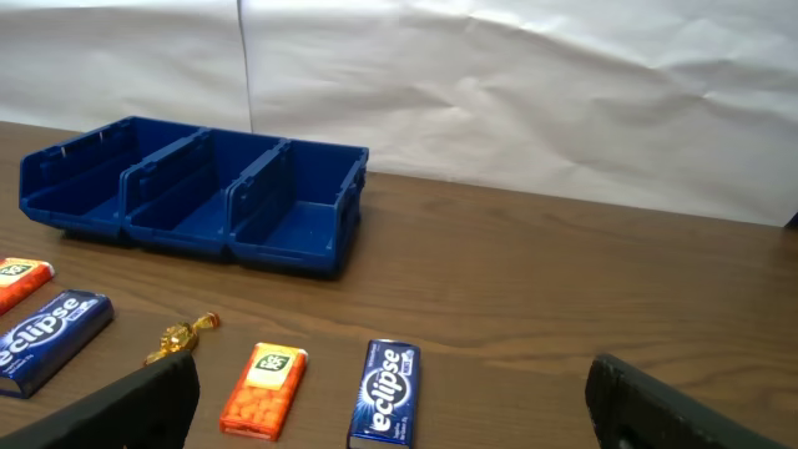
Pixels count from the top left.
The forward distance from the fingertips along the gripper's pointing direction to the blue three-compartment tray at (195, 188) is 35.2cm.
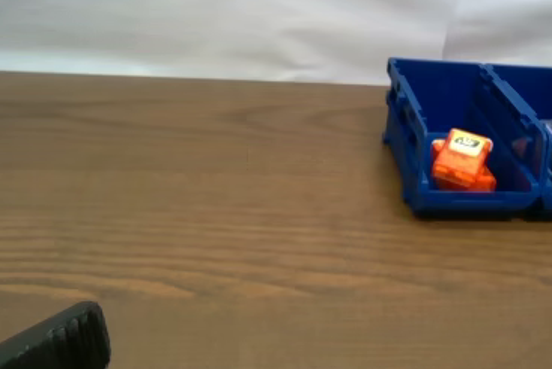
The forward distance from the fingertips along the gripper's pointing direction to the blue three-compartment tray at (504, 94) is 34.9cm.
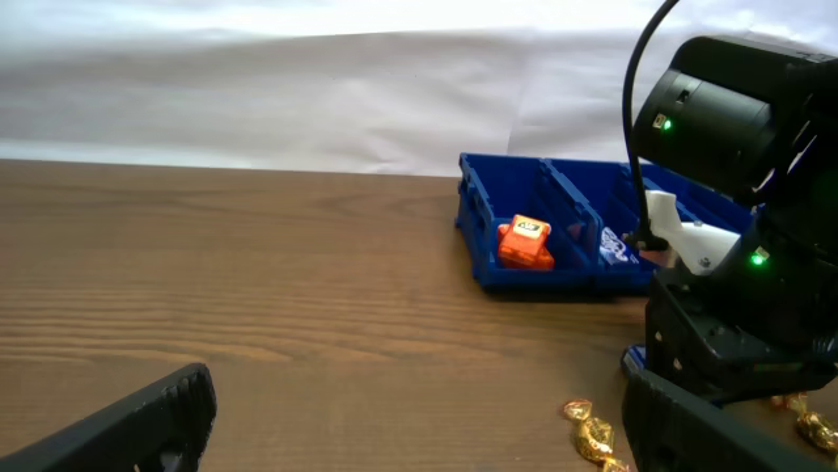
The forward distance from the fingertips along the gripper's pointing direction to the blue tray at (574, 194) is 32.4cm.
